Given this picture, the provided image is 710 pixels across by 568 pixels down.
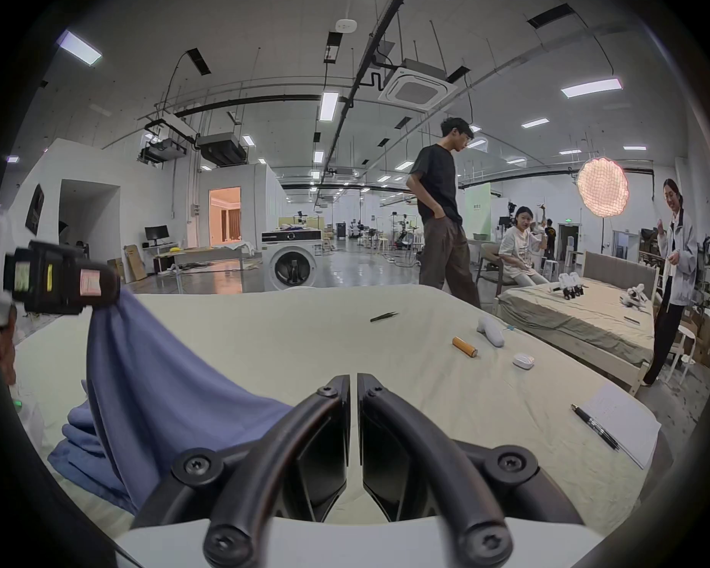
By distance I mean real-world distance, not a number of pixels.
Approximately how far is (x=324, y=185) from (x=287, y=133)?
9.857 ft

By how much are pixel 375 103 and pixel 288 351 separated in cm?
790.1

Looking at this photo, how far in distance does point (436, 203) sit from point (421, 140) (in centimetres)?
726.7

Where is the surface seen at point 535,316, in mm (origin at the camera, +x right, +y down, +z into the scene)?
(1134, 204, 1046)

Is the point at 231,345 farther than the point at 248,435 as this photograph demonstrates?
Yes

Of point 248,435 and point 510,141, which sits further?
point 510,141

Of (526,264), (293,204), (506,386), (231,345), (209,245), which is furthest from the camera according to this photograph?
(293,204)

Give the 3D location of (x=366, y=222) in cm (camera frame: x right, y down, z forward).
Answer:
(42.0, -236.5, 807.2)

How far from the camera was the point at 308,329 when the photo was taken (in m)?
0.584

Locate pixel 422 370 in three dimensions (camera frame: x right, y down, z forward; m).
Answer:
(0.136, 0.177, 0.405)

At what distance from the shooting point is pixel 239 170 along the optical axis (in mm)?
5600

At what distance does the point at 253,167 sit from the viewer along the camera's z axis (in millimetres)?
5727

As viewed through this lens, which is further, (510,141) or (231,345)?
(510,141)

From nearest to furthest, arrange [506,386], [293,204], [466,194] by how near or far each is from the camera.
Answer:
[506,386], [466,194], [293,204]

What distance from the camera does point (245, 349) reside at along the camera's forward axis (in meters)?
0.460

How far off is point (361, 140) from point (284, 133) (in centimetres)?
325.3

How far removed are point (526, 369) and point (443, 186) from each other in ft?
4.649

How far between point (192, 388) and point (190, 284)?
13.854 ft

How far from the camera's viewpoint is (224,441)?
0.709 ft

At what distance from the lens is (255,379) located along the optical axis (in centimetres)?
36.2

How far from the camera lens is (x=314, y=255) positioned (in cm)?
204.4

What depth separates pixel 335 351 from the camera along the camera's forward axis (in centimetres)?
47.8

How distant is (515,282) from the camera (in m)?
1.761
